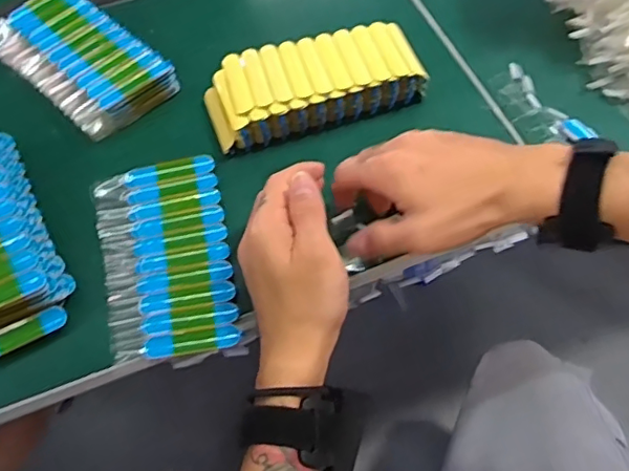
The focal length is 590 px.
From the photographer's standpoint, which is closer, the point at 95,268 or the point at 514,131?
the point at 95,268

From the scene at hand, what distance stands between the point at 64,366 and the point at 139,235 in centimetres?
10.3

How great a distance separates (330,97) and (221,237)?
0.136 m

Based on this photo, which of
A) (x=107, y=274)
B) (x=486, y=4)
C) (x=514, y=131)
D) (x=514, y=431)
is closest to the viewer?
(x=107, y=274)

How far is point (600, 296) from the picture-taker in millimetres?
1193

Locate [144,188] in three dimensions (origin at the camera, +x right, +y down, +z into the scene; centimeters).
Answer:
(-13.0, -3.6, 44.5)

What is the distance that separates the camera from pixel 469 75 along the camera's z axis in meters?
0.511

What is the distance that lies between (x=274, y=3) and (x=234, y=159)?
0.204 meters

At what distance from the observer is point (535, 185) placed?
0.334 meters

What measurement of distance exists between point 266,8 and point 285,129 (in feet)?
0.572

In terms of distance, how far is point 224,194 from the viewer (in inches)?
17.37

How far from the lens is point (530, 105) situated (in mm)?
496

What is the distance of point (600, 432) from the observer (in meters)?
0.647

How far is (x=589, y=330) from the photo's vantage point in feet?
3.969

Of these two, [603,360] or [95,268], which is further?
[603,360]

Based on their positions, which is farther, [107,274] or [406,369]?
[406,369]

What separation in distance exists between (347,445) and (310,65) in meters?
0.282

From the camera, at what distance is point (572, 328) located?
1222mm

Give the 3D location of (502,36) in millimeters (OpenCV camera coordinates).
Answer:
(167, -177, 526)

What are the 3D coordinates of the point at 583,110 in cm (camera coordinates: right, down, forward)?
(22.2, -10.3, 49.0)

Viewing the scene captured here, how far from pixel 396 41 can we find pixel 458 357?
0.871 m

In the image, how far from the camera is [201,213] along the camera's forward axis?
43.3cm

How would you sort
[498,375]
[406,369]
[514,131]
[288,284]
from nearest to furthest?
1. [288,284]
2. [514,131]
3. [498,375]
4. [406,369]
